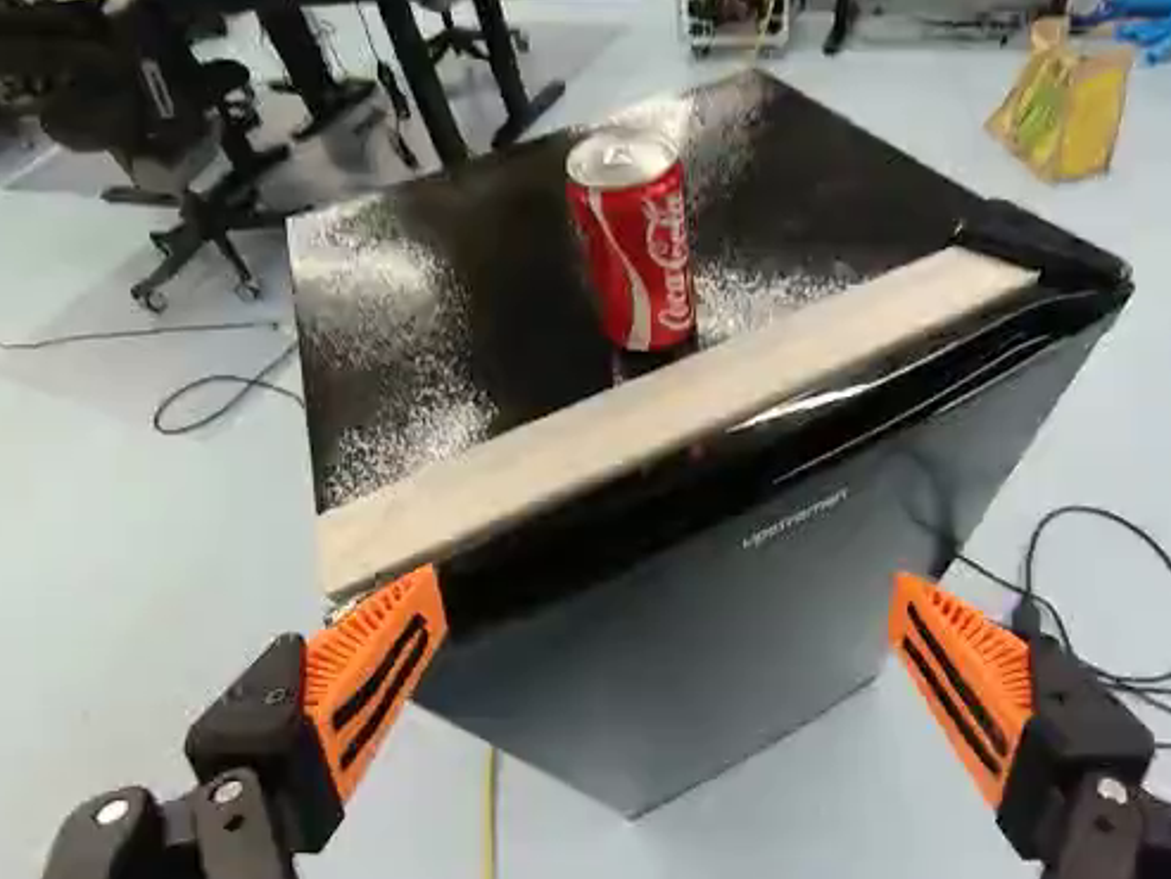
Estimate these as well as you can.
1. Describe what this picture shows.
A robot gripper with two orange-tipped fingers faces a black, box-shaped appliance with a soda can and a pale wooden strip on top, in a room with office chairs and cables on the floor.
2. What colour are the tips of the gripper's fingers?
The tips of the gripper's fingers are orange.
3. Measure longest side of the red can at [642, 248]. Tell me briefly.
Roughly 4.5 inches at its longest.
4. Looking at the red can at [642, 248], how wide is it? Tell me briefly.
About 2.2 inches, judging by the image.
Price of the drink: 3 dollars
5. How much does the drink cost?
3 dollars
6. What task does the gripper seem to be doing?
Approaching the appliance, perhaps to open it
